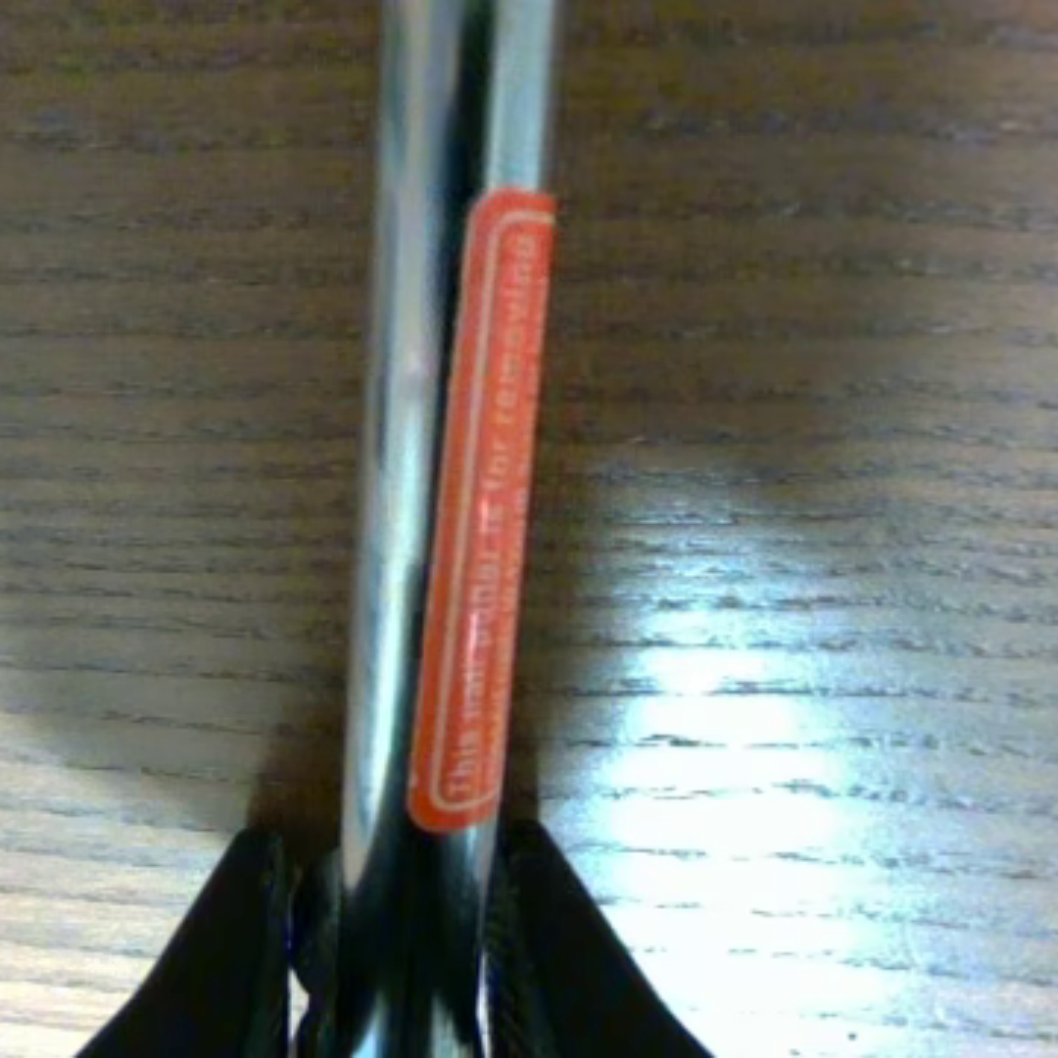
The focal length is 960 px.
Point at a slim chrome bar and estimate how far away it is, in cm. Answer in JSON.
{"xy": [430, 351], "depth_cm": 7.0}
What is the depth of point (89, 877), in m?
0.102
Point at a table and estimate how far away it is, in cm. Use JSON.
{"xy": [1012, 442], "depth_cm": 7.6}
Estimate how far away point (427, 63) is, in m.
0.065
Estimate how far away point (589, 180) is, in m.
0.070
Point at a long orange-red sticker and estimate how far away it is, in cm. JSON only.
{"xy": [483, 504], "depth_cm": 7.2}
